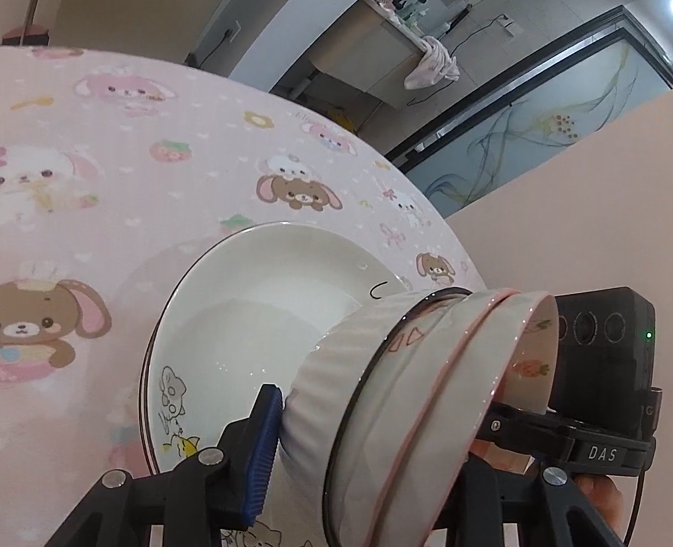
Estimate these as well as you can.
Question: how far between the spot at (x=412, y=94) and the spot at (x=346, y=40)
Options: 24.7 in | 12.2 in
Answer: 24.7 in

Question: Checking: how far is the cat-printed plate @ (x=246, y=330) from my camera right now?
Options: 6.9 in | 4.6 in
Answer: 6.9 in

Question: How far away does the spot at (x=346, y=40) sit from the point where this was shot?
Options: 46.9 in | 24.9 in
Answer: 46.9 in

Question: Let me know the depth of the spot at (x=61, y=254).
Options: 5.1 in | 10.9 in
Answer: 5.1 in

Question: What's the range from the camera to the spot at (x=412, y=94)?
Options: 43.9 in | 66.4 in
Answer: 66.4 in

